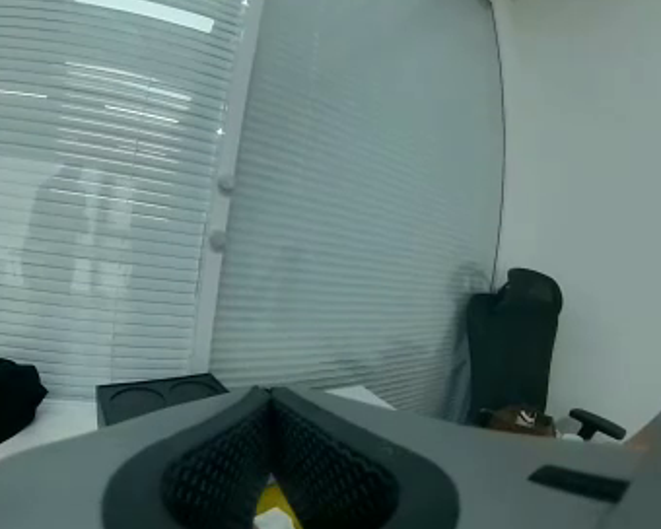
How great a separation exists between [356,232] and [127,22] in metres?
0.653

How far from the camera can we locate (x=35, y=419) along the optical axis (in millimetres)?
288

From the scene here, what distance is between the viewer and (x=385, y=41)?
0.705m

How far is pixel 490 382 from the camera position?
3.193 feet

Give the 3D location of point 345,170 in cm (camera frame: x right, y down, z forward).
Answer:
(3.8, -21.5, 66.3)

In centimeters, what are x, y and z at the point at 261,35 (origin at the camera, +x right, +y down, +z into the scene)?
(-12.3, -48.4, 50.8)

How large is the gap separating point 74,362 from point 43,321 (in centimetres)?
9.2

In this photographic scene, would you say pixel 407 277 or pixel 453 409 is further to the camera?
pixel 453 409

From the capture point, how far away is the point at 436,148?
0.852 metres

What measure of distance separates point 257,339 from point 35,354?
426 millimetres

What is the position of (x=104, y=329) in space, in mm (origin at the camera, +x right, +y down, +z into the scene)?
(-383, 120, 403)

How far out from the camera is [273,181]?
56.3 centimetres

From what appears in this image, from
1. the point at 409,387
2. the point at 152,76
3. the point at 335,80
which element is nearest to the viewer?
the point at 152,76

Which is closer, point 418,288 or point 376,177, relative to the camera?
point 376,177

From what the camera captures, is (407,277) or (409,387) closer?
(407,277)

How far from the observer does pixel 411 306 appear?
2.810 feet

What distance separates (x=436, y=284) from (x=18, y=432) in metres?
1.036

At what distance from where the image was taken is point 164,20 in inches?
15.23

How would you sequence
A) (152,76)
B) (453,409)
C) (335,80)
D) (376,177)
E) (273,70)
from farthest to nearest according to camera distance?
(453,409), (376,177), (335,80), (273,70), (152,76)

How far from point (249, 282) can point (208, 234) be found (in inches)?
5.10

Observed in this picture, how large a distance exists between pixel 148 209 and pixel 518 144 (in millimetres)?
1347

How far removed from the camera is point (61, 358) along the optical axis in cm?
36.1

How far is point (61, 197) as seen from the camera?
0.337 m
